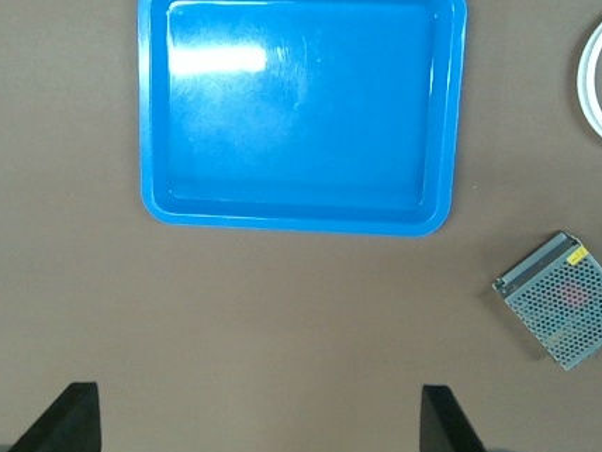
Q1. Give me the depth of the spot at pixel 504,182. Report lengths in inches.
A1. 23.6 in

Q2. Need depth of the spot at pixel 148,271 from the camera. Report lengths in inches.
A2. 25.4 in

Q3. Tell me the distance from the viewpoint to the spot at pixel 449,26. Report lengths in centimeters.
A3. 54.3 cm

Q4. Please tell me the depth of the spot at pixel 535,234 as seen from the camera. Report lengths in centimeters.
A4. 61.0 cm

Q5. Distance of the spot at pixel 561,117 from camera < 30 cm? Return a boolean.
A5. false

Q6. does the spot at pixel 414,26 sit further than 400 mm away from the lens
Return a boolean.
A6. true

